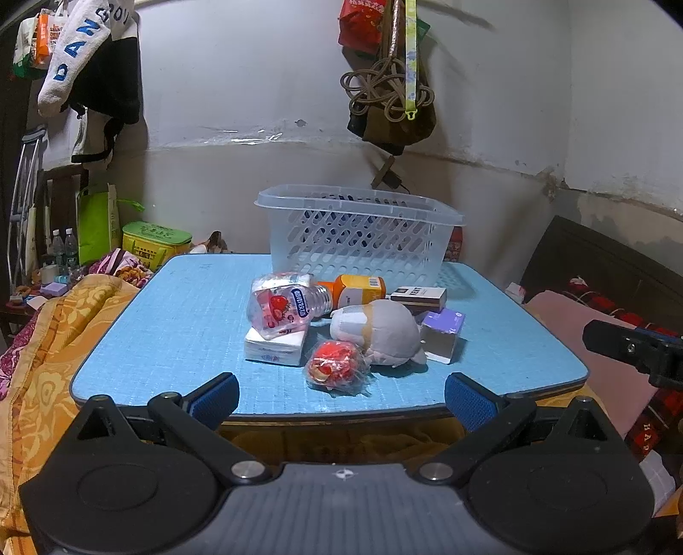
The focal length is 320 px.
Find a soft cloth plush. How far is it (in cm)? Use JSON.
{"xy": [383, 326], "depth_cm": 27.7}
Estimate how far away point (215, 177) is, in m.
1.068
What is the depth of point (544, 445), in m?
0.061
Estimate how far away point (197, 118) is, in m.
0.961
